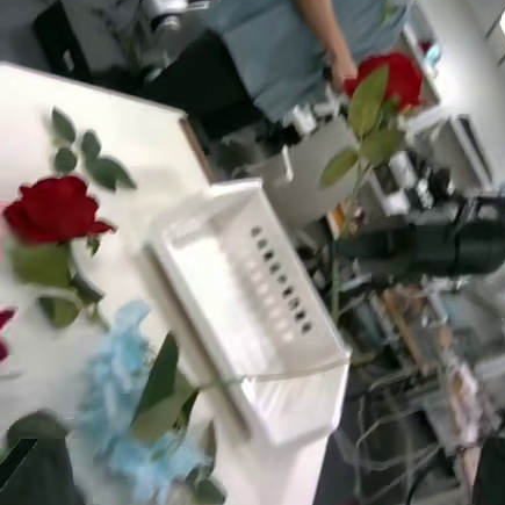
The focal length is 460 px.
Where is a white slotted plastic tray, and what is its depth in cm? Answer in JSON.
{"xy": [239, 301], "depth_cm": 78.5}
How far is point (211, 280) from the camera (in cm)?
73.3
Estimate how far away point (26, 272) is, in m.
0.411
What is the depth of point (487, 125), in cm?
501.1
